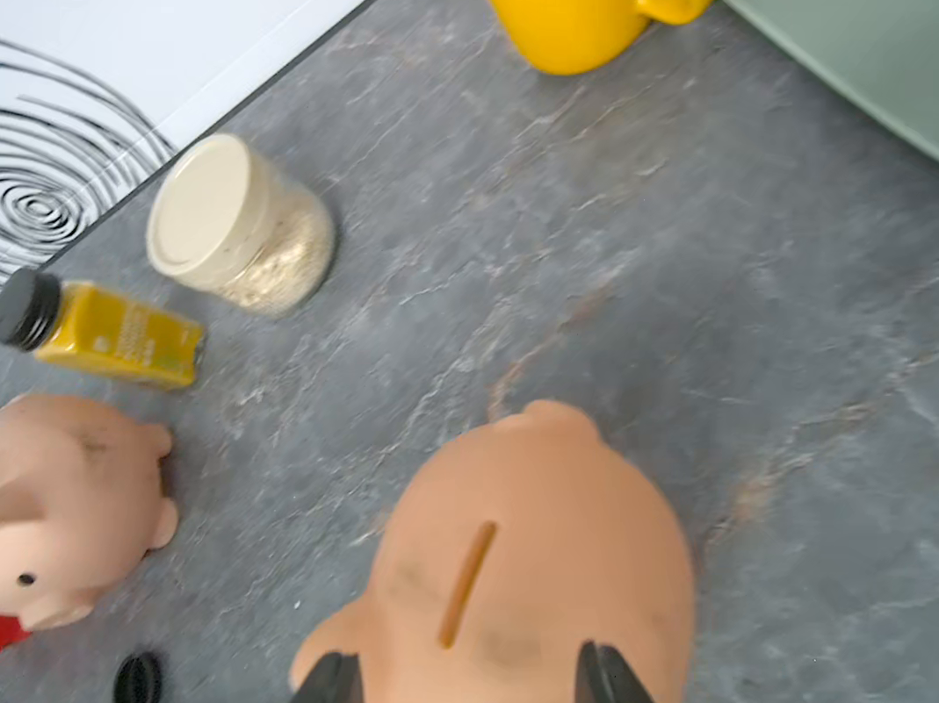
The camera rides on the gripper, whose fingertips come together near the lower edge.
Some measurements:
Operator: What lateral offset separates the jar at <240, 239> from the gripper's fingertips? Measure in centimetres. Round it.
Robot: Left 12 centimetres.
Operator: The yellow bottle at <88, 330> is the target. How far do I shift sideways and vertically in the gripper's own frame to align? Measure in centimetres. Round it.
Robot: Left 21 centimetres; down 6 centimetres.
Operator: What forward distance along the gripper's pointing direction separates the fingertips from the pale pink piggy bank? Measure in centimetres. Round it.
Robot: Roughly 17 centimetres.
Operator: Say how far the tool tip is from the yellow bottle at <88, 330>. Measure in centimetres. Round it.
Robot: Roughly 32 centimetres.
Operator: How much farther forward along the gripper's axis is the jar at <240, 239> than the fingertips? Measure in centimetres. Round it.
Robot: Roughly 23 centimetres.
